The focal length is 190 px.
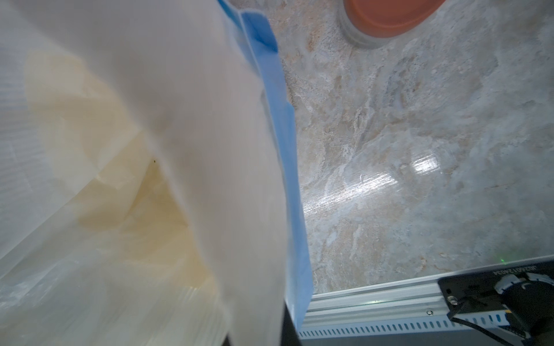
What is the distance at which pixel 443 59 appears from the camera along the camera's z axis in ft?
0.802

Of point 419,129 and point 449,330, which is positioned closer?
point 419,129

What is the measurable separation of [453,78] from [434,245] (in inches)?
9.67

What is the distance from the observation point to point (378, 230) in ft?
1.138

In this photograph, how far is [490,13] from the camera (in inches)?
8.67

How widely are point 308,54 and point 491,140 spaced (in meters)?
0.271

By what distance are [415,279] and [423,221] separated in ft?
0.390

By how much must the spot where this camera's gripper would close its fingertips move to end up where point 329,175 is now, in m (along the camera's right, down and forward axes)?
(0.112, -0.047, 0.242)

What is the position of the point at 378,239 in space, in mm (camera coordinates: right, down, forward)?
(208, 113, 353)

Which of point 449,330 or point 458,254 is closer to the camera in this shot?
point 458,254

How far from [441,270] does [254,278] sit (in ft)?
1.386

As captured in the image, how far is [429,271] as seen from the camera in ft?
1.137

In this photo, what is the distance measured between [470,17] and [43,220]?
50.5cm

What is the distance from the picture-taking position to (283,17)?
0.276m

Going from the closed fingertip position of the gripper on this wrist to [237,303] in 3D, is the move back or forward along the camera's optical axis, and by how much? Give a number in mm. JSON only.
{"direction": "back", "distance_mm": 25}

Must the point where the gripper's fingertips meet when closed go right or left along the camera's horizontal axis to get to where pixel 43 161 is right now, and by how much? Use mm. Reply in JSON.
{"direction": "left", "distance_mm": 216}

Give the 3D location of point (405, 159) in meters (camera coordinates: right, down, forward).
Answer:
(0.215, -0.020, 0.296)

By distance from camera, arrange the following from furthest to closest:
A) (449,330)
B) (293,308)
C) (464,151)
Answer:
1. (449,330)
2. (464,151)
3. (293,308)

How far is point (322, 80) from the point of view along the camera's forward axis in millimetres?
290

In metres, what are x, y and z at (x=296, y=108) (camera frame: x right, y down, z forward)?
(0.051, -0.098, 0.314)

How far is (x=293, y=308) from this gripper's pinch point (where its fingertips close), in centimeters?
2.4

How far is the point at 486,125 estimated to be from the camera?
255mm

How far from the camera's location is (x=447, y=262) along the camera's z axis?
33.3 centimetres

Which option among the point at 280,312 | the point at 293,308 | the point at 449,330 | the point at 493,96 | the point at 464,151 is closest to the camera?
the point at 280,312

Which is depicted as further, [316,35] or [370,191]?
[370,191]

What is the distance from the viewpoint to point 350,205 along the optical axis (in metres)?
0.346

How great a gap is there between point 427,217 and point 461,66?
0.207 m
